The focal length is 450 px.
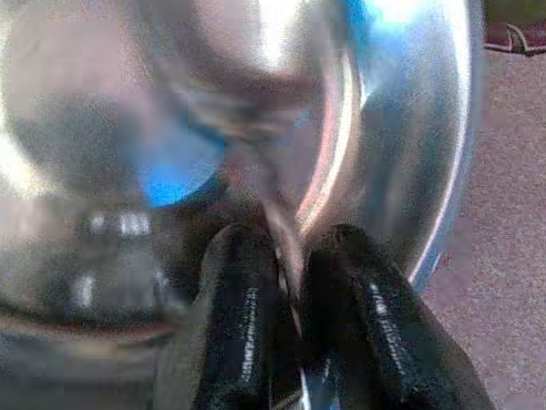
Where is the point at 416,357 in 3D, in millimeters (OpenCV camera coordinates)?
(19, 21, 60)

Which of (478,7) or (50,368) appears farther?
(478,7)

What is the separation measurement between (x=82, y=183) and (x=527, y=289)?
122 mm

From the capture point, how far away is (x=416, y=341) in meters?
0.06

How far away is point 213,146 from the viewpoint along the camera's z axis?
115 millimetres

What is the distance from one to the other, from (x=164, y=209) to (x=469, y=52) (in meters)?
0.10

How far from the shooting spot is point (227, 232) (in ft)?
0.30

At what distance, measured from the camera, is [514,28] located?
137 millimetres

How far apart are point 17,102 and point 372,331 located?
0.10 m

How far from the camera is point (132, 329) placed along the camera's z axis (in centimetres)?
10.9

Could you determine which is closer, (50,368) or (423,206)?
(50,368)

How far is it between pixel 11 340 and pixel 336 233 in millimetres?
81

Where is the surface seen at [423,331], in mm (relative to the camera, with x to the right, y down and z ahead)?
(21, 18, 63)

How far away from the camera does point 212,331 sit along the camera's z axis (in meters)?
0.06

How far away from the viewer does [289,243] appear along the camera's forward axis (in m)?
0.10

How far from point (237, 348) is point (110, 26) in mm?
92

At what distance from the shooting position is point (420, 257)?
0.12 metres

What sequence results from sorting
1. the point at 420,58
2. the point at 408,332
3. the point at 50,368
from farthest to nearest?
the point at 420,58
the point at 50,368
the point at 408,332

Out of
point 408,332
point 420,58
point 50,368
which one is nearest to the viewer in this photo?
point 408,332

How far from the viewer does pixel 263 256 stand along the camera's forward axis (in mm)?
82

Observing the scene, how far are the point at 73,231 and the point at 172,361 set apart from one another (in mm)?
62

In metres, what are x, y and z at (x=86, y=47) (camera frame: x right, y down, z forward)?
(-0.047, -0.040, 0.114)

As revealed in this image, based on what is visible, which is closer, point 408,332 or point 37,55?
point 408,332
